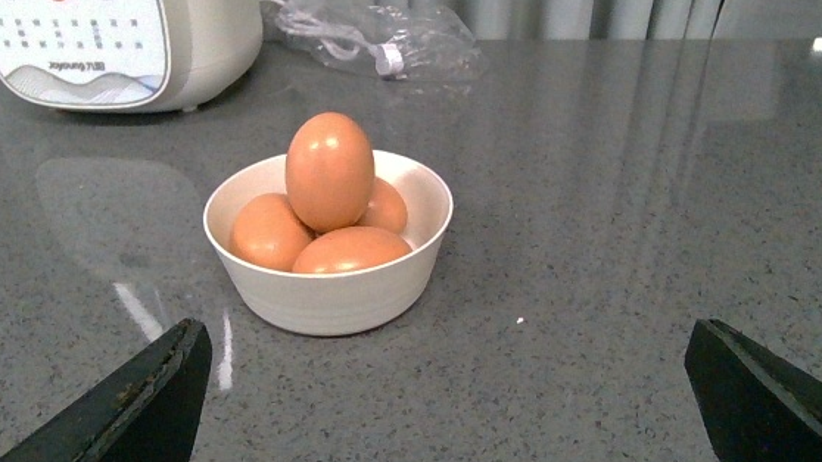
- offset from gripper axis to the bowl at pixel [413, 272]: right 2 millimetres; down 85 millimetres
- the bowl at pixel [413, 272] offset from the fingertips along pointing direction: 132 millimetres
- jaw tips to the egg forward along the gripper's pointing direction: 157 millimetres
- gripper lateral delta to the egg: left 35 millimetres
